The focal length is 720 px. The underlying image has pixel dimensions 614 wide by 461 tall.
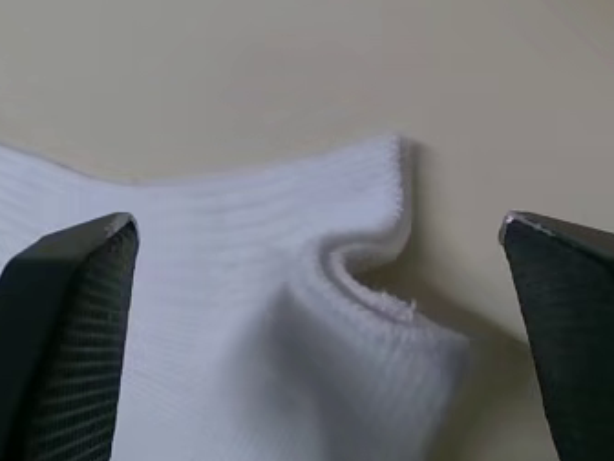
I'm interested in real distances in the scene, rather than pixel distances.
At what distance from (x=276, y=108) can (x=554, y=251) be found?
2.75 inches

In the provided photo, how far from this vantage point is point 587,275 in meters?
0.085

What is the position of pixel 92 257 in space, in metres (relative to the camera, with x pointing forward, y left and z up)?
(0.081, 0.025, -0.003)

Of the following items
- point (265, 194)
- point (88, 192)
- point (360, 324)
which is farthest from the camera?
point (88, 192)

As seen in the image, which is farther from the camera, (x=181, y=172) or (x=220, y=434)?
(x=181, y=172)

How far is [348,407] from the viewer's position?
112 millimetres

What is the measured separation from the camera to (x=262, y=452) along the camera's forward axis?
0.380 ft

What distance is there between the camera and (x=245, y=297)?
13.1 cm

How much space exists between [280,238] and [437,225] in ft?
0.096

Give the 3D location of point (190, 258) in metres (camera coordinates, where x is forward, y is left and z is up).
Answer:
(0.141, 0.023, -0.006)

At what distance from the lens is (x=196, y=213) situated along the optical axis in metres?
0.145

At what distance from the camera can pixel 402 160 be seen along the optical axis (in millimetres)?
125

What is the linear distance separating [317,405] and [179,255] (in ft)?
0.146

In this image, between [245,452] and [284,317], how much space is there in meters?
0.022

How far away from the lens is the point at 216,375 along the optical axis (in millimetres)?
127

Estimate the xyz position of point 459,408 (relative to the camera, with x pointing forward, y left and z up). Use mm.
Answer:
(104, -21, -25)

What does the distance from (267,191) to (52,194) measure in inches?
2.52

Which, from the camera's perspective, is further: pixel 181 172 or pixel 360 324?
pixel 181 172

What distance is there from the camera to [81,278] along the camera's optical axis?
75mm

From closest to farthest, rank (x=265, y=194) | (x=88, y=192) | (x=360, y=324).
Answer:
(x=360, y=324), (x=265, y=194), (x=88, y=192)

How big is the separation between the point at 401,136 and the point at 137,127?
2.74 inches

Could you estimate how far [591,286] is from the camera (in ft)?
0.275
